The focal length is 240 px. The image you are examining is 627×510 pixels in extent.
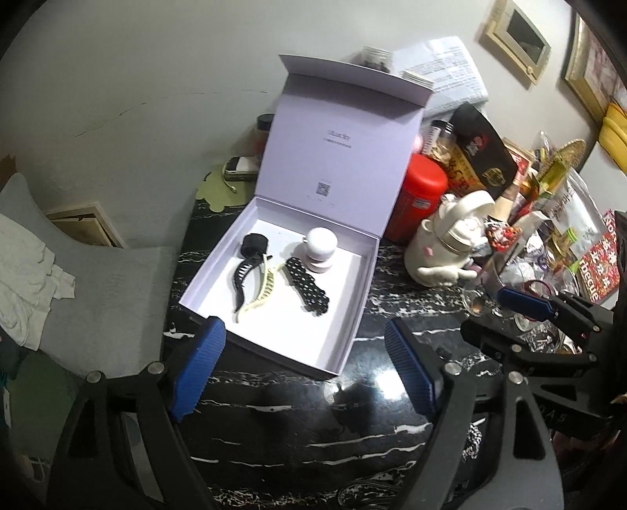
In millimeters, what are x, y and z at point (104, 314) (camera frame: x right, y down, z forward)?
(-642, 201, 543)

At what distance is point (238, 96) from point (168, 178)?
300 millimetres

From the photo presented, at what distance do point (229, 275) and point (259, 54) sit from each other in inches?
16.65

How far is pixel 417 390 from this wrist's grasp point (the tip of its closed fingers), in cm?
7.4

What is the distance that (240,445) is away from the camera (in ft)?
0.75

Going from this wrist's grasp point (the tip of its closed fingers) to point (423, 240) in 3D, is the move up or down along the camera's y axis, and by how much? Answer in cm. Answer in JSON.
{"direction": "up", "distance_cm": 5.1}

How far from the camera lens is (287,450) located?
23.4cm

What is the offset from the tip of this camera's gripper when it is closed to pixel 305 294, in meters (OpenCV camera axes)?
(-0.001, 0.030, 0.226)

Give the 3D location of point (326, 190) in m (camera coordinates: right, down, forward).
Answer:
(0.032, -0.096, 0.373)

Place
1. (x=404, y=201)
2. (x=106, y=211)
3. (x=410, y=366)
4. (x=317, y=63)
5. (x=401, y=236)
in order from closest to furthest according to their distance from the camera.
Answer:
(x=410, y=366) → (x=317, y=63) → (x=404, y=201) → (x=401, y=236) → (x=106, y=211)

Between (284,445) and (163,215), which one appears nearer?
(284,445)

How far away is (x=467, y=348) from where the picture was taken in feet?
1.09

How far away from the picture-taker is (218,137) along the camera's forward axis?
19.18 inches

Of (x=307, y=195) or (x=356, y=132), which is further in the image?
(x=307, y=195)

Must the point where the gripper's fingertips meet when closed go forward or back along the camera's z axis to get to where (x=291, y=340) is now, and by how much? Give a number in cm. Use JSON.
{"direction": "forward", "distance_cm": 19.5}

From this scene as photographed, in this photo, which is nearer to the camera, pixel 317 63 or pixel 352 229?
pixel 317 63

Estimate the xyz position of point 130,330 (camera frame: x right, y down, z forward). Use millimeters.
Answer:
(-521, 236, 544)

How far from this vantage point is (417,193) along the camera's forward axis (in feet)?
1.15

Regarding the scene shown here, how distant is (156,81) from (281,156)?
1.145 feet

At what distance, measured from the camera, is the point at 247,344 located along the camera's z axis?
0.954ft

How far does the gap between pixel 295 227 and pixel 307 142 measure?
0.15 metres

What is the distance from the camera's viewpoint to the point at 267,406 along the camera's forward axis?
0.27m

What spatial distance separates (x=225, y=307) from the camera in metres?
0.34

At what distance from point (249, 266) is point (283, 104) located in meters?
0.27

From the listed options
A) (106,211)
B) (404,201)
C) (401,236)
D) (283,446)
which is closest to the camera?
(283,446)

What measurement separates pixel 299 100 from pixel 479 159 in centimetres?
31.9

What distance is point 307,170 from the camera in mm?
370
